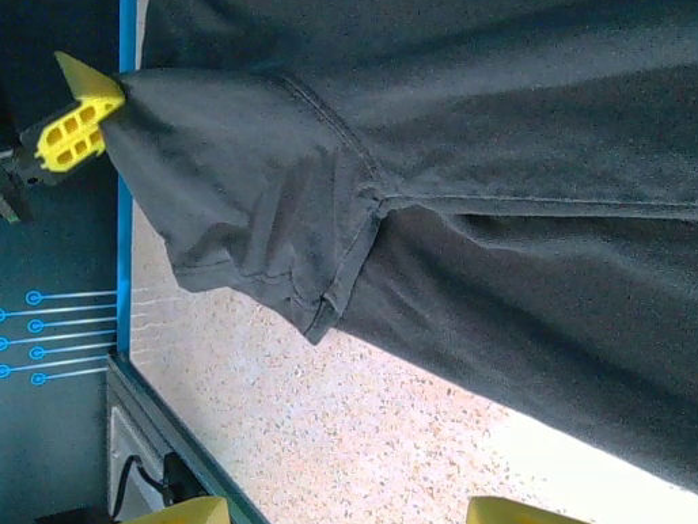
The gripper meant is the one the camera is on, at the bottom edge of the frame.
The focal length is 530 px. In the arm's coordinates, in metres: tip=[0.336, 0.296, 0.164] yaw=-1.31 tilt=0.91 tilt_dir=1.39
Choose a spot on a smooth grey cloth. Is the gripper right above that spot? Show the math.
Smooth grey cloth: pixel (524, 202)
Going straight down, the gripper lands at: (662, 387)
Gap right in the picture ~ -0.050 m
Gap up in the picture ~ 0.068 m
Picture right, in the arm's axes = (cos(yaw), sin(yaw)) = (cos(-1.31), sin(-1.31)) = (0.258, -0.966)
Picture up, in the arm's axes = (-sin(yaw), cos(yaw)) = (0.966, 0.258)
Move = gap right * picture right + gap up * picture up = -0.050 * (0.258, -0.966) + 0.068 * (0.966, 0.258) = (0.053, 0.066) m
New position = tip + move = (0.336, 0.296) + (0.053, 0.066) = (0.389, 0.362) m
Length of the move = sqrt(0.053**2 + 0.066**2) = 0.085 m
Lined up (within 0.02 m)? 0.085 >= 0.02, so no
